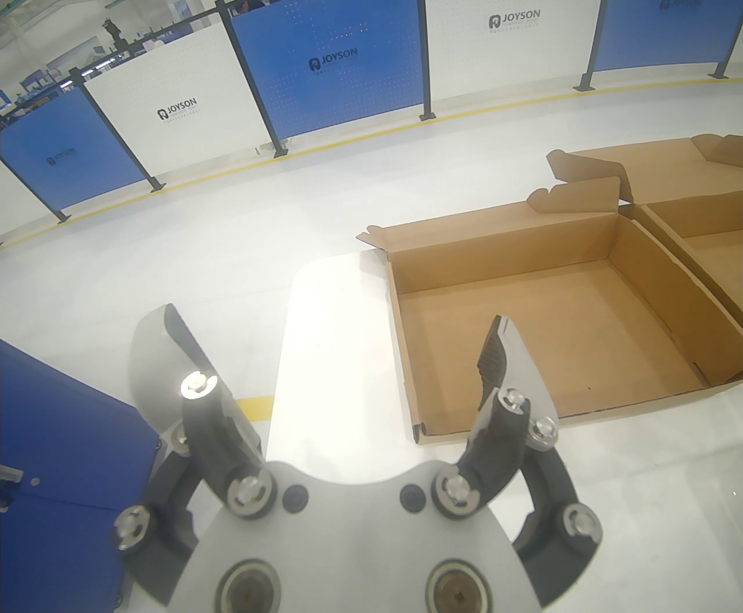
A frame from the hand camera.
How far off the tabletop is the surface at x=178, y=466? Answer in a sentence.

Its height is 9.6 in.

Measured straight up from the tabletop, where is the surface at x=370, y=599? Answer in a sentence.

Its height is 10.0 in.

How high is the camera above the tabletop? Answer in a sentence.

It's 12.6 in up.

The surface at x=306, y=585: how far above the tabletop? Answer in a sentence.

Its height is 10.0 in.

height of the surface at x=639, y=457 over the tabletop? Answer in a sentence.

Its height is 0.0 in.

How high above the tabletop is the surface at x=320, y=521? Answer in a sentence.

Its height is 9.9 in.

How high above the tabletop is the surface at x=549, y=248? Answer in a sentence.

It's 1.2 in up.

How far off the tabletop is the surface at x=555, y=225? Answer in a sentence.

It's 2.5 in up.

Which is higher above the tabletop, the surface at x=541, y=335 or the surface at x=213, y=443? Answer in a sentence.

It's the surface at x=213, y=443.

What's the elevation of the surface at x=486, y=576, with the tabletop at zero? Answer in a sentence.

Its height is 9.7 in.

